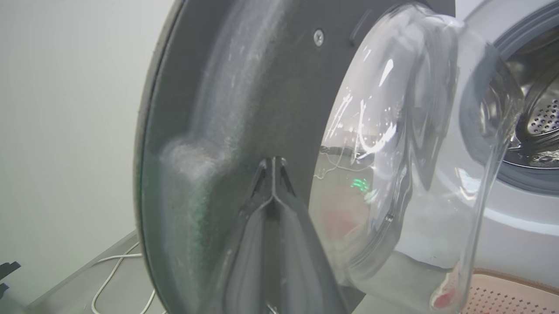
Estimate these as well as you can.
[request] Which is the more distant of the point at 505,267 and the point at 514,171?
[reply] point at 505,267
[request] What's the depth to the point at 508,269? Measure in inches. Roughly is fine.
[reply] 18
[request] What's the depth of the point at 491,237 in this frame? Measure in inches. Roughly is fine.
[reply] 18
[request] At what distance from the camera does the point at 505,172 appear? Measure in inches. Roughly is fine.
[reply] 16
[request] Does the gap between the lens and the point at 514,220 exceed 40in?
[reply] no
[request] What's the as-the-crow-flies distance from the point at 505,172 to the point at 502,234? Measure in inches. Roughly is fine.
[reply] 6
